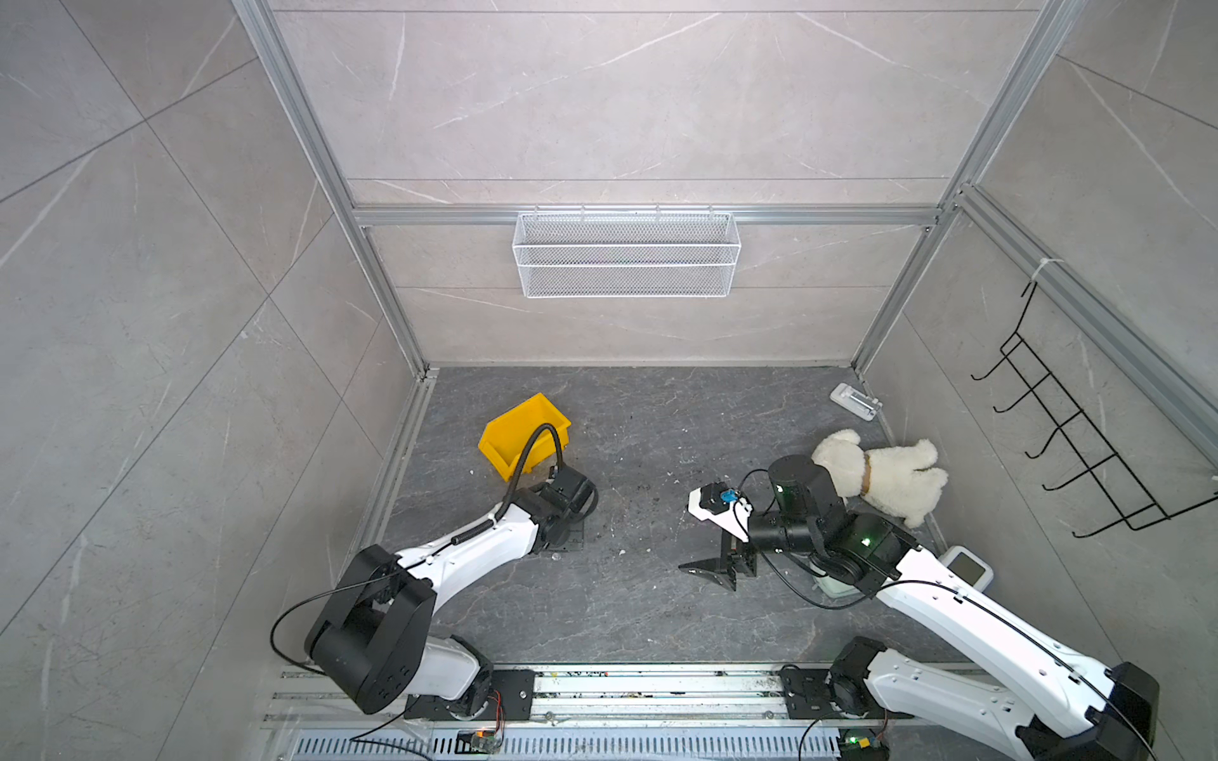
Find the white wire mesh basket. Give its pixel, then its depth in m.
(583, 259), 1.029 m
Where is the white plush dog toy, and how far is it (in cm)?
(897, 481), 91.3 cm
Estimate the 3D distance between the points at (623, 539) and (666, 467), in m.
0.194
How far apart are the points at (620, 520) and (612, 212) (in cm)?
61.9
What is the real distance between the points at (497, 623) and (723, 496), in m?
0.508
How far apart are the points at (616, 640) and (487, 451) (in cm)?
46.9
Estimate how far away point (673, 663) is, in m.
0.790
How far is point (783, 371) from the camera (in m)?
1.227
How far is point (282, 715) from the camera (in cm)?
73.8
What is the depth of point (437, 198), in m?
0.922
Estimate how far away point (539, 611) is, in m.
0.838
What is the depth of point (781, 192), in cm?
92.3
